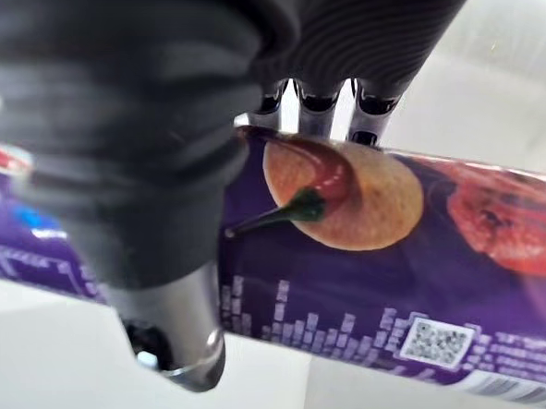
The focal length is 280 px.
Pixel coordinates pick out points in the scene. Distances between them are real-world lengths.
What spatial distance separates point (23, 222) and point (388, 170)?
119mm

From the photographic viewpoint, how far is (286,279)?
3.26 inches

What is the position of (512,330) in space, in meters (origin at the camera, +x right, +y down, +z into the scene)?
(0.067, 0.036, 0.078)

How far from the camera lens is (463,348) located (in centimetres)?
8.0

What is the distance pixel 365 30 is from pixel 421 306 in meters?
0.073

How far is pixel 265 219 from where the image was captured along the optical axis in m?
0.086

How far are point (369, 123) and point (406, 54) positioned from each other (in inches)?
1.91

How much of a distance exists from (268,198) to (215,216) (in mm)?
29

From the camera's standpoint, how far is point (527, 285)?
79 millimetres

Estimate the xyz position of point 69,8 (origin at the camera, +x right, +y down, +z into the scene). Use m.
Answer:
(-0.026, -0.025, 0.035)

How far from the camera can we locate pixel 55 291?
0.311 ft

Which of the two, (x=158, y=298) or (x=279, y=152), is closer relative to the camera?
(x=158, y=298)

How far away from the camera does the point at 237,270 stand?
0.084 meters

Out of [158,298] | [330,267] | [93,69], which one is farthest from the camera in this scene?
[330,267]

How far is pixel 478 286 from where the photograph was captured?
8.0cm

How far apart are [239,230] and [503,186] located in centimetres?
8.6

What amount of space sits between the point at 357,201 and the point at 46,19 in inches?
3.17

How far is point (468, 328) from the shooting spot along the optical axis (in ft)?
0.260

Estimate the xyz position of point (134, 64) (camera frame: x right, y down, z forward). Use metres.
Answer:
(-0.020, -0.020, 0.039)

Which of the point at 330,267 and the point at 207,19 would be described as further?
the point at 330,267

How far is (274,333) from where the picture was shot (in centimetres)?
8.8

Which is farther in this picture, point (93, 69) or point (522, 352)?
point (522, 352)

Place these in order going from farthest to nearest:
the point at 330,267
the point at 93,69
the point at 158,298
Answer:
the point at 330,267 > the point at 158,298 > the point at 93,69
